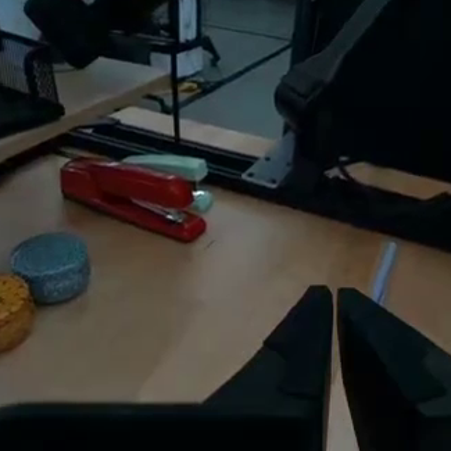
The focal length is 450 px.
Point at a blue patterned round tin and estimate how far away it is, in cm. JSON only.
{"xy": [52, 258], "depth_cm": 38.7}
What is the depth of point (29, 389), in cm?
32.6
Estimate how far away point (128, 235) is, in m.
0.499
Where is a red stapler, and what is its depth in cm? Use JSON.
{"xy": [143, 196], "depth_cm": 49.4}
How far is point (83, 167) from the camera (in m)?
0.524
